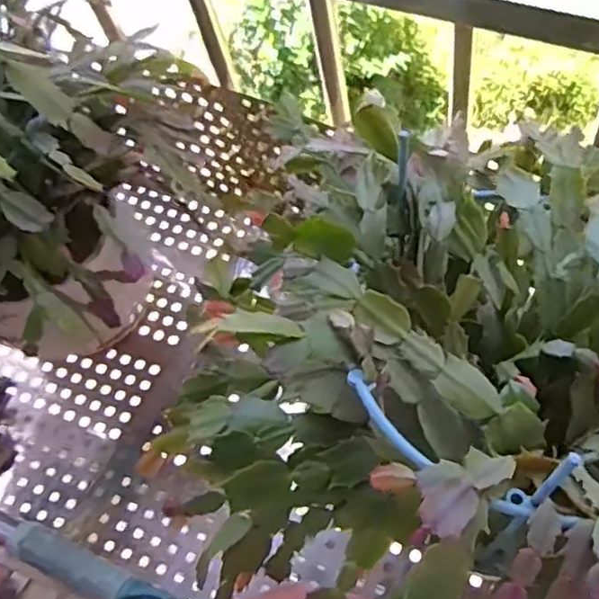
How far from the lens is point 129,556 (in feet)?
1.886

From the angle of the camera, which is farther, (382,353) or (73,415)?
(73,415)

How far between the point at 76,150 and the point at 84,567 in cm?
33.8

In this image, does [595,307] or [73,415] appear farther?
[73,415]

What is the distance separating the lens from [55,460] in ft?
2.106

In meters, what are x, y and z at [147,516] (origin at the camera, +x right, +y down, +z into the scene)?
(-0.132, 0.197, 0.594)

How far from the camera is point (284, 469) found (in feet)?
1.166

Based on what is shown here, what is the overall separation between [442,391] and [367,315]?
0.053 meters

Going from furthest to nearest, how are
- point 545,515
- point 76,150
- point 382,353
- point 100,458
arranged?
point 100,458 → point 76,150 → point 382,353 → point 545,515

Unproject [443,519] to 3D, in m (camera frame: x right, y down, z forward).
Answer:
(0.056, 0.086, 0.239)

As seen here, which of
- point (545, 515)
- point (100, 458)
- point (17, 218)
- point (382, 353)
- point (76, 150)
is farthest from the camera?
point (100, 458)

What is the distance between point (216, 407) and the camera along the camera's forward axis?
37.7cm

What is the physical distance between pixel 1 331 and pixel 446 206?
0.442 meters

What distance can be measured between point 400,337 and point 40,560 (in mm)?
413

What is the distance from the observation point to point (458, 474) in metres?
0.250

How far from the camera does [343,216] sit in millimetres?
328

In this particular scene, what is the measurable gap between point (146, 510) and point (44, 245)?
0.249 m

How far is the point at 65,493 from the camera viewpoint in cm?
62.0

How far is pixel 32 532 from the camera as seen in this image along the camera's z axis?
1.862 ft

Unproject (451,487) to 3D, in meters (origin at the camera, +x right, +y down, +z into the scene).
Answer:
(0.061, 0.076, 0.247)

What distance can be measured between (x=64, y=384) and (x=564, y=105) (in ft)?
1.745

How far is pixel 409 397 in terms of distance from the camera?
1.009 feet
